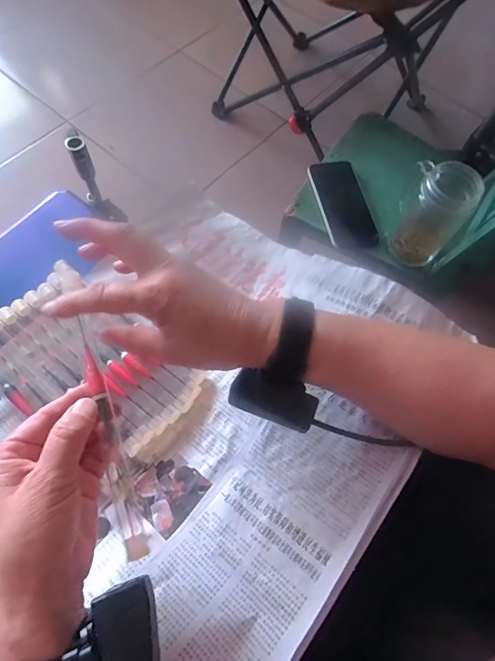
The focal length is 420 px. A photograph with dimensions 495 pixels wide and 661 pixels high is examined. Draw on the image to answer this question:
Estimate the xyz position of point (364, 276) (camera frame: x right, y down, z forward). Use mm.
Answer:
(108, -50, 391)

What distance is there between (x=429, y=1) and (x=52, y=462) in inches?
33.16

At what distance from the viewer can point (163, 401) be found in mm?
409

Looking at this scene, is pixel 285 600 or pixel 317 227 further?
pixel 317 227

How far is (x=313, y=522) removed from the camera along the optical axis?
1.115 ft

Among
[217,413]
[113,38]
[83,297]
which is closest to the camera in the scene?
[83,297]

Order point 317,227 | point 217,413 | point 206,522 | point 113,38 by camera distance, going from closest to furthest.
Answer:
point 206,522 → point 217,413 → point 317,227 → point 113,38

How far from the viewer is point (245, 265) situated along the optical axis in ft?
1.557

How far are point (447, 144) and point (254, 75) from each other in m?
0.570

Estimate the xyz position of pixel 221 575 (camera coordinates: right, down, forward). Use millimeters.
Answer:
(-20, 194, 335)

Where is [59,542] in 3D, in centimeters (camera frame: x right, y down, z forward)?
(-11.0, 12.4, 24.7)

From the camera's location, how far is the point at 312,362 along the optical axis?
0.318 m

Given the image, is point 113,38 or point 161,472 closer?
point 161,472

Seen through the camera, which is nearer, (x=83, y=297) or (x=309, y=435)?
(x=83, y=297)

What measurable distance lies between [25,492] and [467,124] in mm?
1351

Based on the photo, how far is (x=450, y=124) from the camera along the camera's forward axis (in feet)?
3.789

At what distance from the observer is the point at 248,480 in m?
0.370

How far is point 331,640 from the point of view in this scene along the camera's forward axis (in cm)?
35.2

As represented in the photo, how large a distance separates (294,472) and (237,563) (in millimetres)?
84

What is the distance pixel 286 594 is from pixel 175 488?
0.128 metres

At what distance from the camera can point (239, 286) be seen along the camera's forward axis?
467 millimetres

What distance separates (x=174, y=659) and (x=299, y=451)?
17.4 centimetres

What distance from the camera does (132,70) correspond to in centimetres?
173.0
